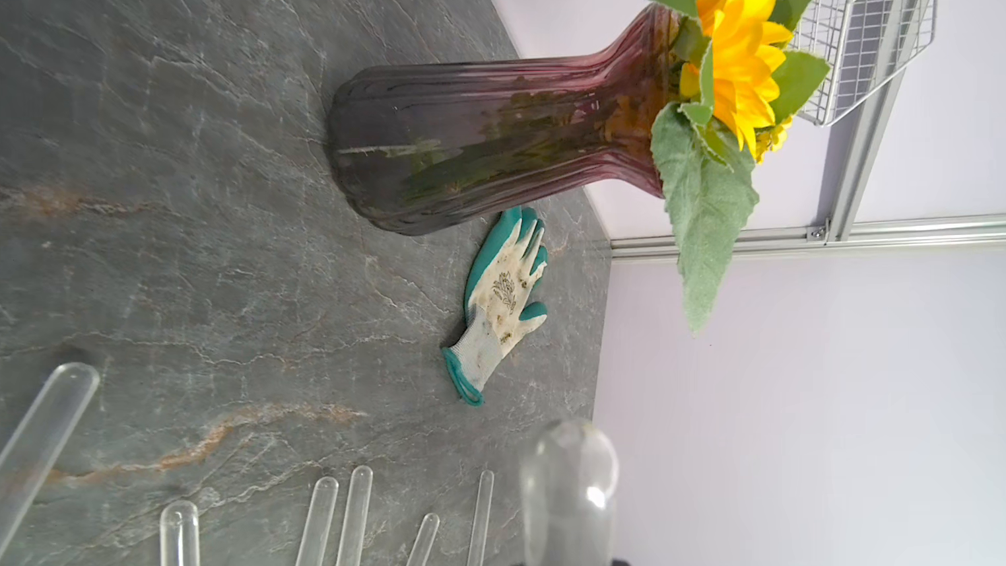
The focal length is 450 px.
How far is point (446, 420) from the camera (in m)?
0.395
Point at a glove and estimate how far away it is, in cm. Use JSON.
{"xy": [507, 268], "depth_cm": 46.2}
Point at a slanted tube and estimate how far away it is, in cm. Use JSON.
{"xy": [552, 477], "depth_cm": 7.0}
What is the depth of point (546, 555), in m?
0.069
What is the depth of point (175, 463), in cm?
20.9
